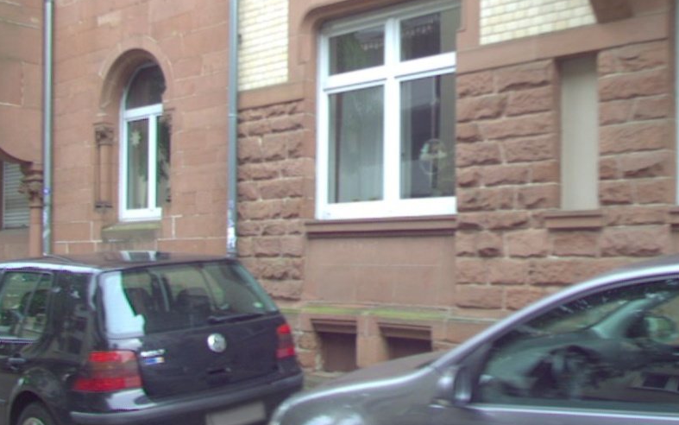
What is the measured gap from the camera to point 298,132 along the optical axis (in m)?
8.74

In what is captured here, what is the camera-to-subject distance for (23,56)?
39.5 ft

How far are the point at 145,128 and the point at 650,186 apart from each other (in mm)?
7515

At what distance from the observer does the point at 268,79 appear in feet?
29.9

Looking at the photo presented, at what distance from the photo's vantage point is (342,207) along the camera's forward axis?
8.65 m

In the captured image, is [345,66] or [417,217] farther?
[345,66]

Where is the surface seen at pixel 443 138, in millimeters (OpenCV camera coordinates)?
(971, -669, 8007)

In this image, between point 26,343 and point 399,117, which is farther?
point 399,117

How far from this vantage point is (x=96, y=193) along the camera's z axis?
1141 cm

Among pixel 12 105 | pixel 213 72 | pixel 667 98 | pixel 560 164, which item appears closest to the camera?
pixel 667 98

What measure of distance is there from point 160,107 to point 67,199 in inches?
78.4

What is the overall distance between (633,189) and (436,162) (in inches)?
101

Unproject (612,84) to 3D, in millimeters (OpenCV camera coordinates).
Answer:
(2051, -933, 6377)

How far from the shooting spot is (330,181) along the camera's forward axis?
884 cm

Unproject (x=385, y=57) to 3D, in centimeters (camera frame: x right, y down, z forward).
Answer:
(48, -155, 895)

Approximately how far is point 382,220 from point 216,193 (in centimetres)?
240

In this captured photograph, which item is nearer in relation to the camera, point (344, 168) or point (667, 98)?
point (667, 98)

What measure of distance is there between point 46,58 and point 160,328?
8.00m

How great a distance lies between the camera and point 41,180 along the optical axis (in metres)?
12.2

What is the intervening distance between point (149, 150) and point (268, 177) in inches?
105

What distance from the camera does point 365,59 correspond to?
9321 millimetres

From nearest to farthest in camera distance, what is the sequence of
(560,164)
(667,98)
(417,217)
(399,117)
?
(667,98)
(560,164)
(417,217)
(399,117)

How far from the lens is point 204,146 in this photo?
32.3 ft
